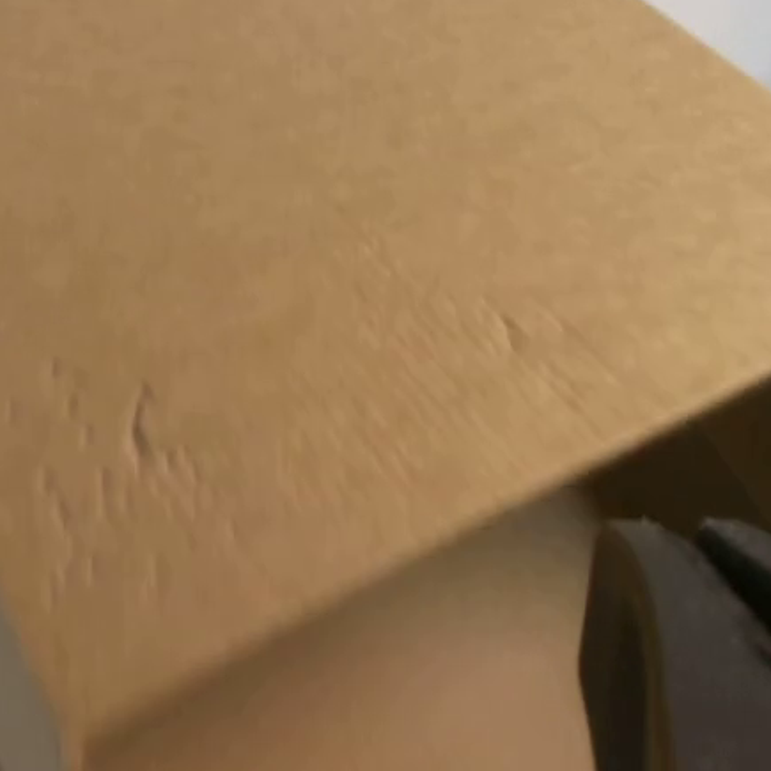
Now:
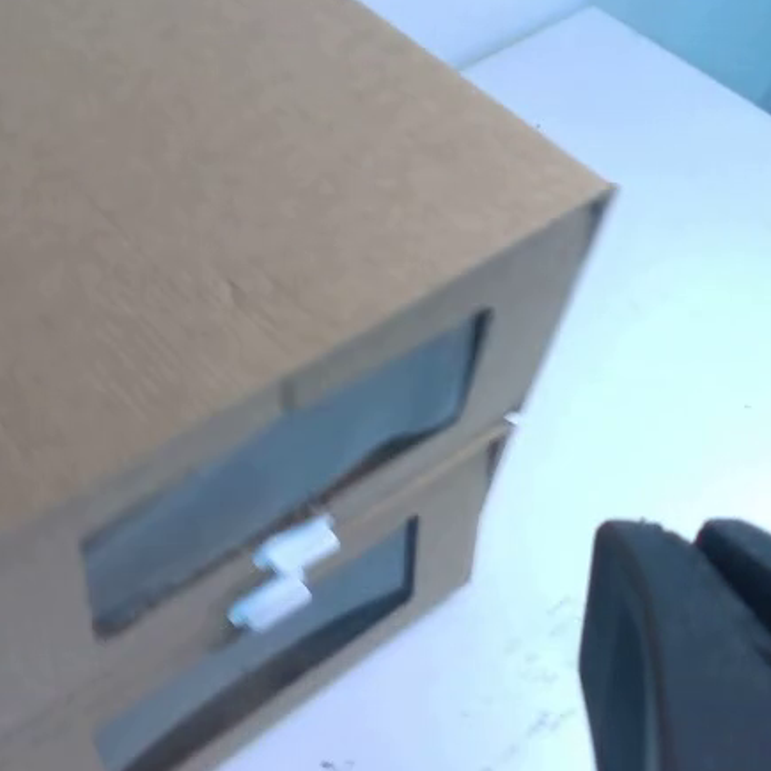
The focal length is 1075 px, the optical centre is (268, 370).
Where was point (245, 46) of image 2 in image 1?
[507, 30]
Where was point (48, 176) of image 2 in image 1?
[263, 157]
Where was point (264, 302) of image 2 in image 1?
[556, 351]
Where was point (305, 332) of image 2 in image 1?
[617, 399]
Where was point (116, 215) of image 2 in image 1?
[350, 215]
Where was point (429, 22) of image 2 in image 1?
hidden
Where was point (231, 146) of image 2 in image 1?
[495, 146]
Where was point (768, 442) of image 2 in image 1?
out of view
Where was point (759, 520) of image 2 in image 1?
out of view
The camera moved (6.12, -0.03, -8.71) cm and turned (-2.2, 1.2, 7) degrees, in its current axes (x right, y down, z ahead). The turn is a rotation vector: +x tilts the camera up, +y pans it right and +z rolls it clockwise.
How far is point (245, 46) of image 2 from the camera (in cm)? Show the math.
In image 1: (507, 30)
Lens distortion: small
With the camera's turn undone = (507, 30) rotated by (2.2, -1.2, -7) degrees = (441, -40)
Parallax in x = 441 − 245 = 196 px
Pixels from centre = 441 − 268 = 173 px
Depth = (focal length × move right − pixels from centre × move ahead) ÷ parallax = (1075 × 6.12 − 173 × (-8.71)) ÷ 196 = (6579 − (-1506.83)) ÷ 196 = 8085.83 ÷ 196 = 41.3 cm
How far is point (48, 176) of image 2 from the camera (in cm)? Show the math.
In image 1: (263, 157)
Lens distortion: small
With the camera's turn undone = (263, 157) rotated by (2.2, -1.2, -7) degrees = (212, 117)
Parallax in x = 212 − 48 = 164 px
Pixels from centre = 212 − 268 = -56 px
Depth = (focal length × move right − pixels from centre × move ahead) ÷ parallax = (1075 × 6.12 − (-56) × (-8.71)) ÷ 164 = (6579 − 487.76) ÷ 164 = 6091.24 ÷ 164 = 37.1 cm
